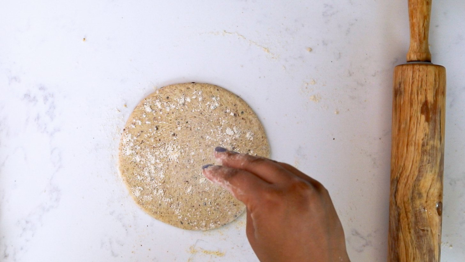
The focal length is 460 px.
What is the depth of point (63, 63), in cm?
50.9
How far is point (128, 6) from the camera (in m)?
0.508
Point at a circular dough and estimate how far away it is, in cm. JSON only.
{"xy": [185, 151], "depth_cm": 49.7}
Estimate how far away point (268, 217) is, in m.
0.355
